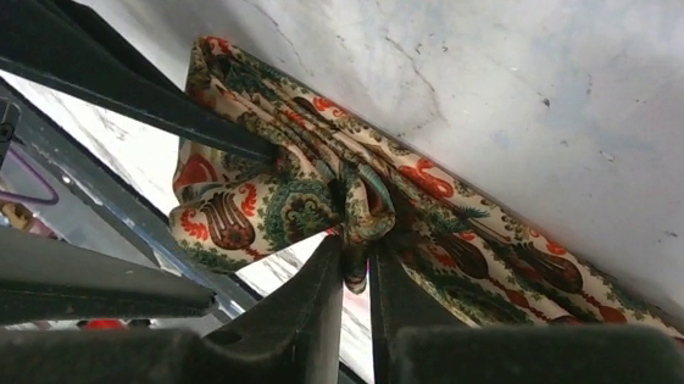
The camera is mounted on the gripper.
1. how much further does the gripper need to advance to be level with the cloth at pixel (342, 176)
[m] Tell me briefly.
Approximately 0.006 m.
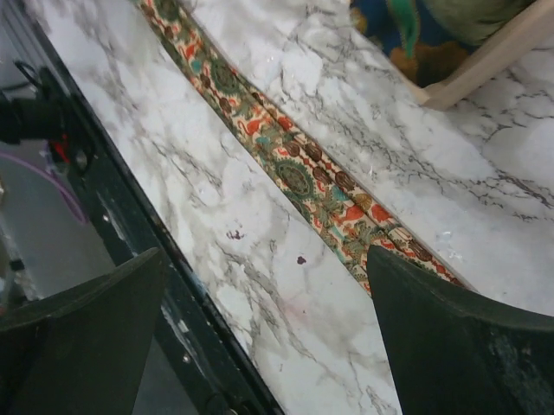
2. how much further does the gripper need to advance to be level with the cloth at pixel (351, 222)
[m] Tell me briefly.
Approximately 0.081 m.
